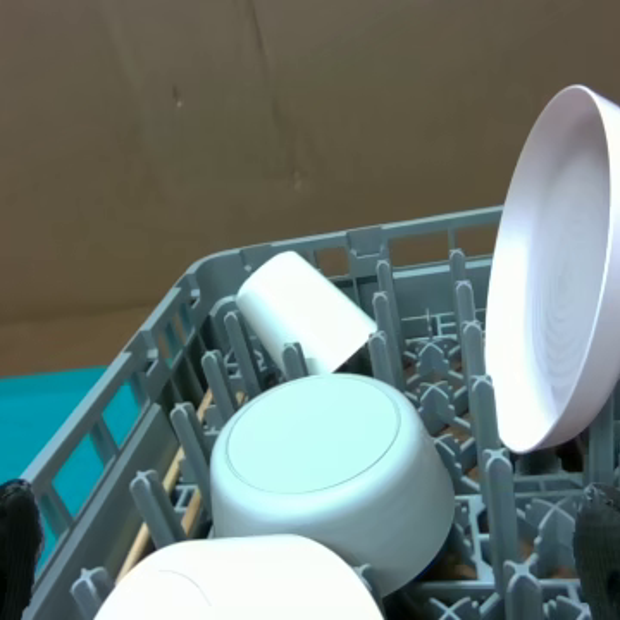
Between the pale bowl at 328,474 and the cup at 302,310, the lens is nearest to the pale bowl.
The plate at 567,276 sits 11.6in from the camera.
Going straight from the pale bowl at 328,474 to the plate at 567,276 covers 6.7in.
